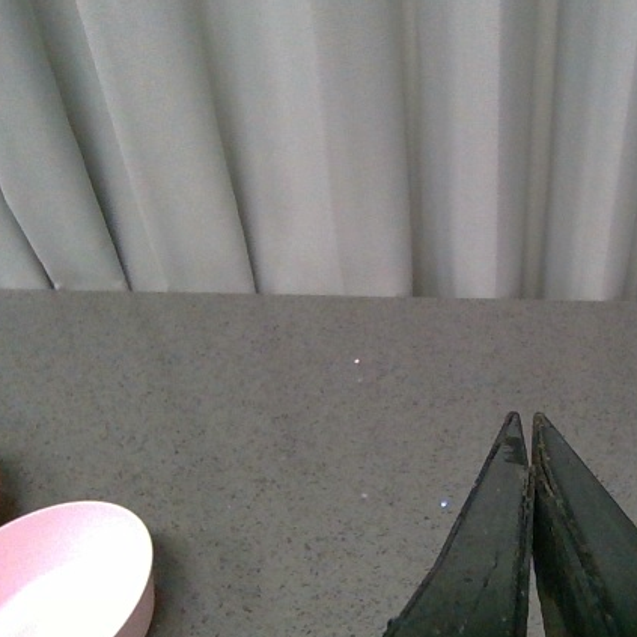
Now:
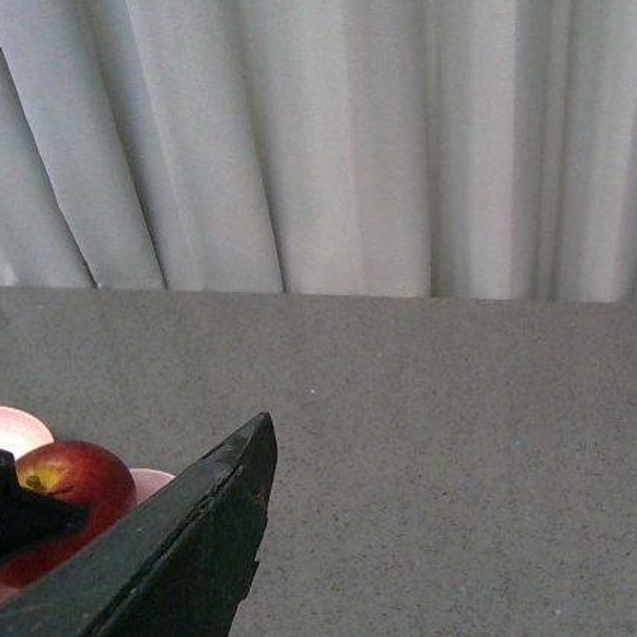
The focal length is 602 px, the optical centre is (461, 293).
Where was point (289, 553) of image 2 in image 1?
[256, 589]
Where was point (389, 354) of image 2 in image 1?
[367, 361]
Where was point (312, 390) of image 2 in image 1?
[284, 402]
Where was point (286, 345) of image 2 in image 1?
[257, 351]
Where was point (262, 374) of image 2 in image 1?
[231, 384]
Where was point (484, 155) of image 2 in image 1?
[467, 147]
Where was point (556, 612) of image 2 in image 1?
out of view
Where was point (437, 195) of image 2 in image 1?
[418, 188]
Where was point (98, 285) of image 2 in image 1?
[55, 286]
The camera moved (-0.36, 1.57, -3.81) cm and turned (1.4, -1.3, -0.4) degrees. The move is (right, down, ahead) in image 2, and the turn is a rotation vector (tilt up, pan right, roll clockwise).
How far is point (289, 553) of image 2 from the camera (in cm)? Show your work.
Match in image 1: (256, 589)
Lens distortion: small
Without the rotation = (256, 589) rotated by (-1.4, 1.3, 0.4) degrees = (267, 604)
Disparity in y = 604 - 553 = 51 px
Pixels from centre = 604 - 293 = 311 px
Depth = (focal length · move down - pixels from centre · move ahead) / disparity = (602 · 1.57 - 311 · (-3.81)) / 51 = (945.14 - (-1184.91)) / 51 = 2130.05 / 51 = 41.8 cm
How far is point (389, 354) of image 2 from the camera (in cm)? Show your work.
Match in image 1: (367, 361)
Lens distortion: small
Without the rotation = (367, 361) rotated by (-1.4, 1.3, 0.4) degrees = (380, 375)
Disparity in y = 375 - 354 = 21 px
Pixels from centre = 375 - 293 = 82 px
Depth = (focal length · move down - pixels from centre · move ahead) / disparity = (602 · 1.57 - 82 · (-3.81)) / 21 = (945.14 - (-312.42)) / 21 = 1257.56 / 21 = 59.9 cm
